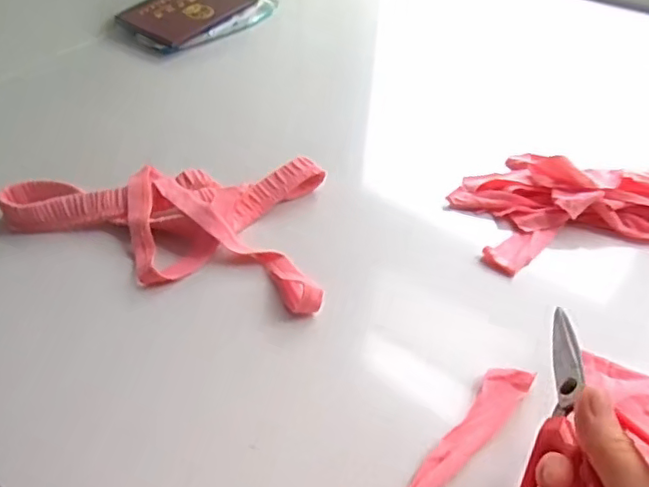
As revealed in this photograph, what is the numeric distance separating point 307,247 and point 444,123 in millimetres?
421

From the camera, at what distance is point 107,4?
0.66 metres

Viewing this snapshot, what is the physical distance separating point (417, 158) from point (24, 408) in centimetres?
96.9

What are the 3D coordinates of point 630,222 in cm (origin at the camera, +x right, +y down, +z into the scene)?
(22.9, -1.6, 45.7)

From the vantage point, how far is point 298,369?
145.8 cm

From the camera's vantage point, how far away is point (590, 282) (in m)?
1.15

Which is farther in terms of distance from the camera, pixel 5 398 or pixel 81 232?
pixel 5 398

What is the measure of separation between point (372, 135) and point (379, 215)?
7.72 inches

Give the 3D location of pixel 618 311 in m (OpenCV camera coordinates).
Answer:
(0.539, 0.125, 1.116)

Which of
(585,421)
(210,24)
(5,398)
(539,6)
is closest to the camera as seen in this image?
(585,421)

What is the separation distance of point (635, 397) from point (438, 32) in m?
0.95

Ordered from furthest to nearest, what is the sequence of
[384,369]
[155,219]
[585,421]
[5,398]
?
[384,369] → [5,398] → [155,219] → [585,421]

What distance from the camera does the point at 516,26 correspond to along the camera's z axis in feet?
3.66

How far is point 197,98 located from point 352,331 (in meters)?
0.71

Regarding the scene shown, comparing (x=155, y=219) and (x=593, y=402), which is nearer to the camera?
(x=593, y=402)

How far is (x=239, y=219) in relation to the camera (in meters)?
0.45

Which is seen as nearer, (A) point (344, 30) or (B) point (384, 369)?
(A) point (344, 30)

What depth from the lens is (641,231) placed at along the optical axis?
0.46 m

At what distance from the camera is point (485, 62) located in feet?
3.83

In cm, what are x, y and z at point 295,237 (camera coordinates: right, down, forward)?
(-7.0, -1.5, 138.5)

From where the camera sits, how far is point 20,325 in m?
0.52

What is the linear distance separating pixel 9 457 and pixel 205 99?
2.189 feet

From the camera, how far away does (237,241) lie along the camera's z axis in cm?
42.8
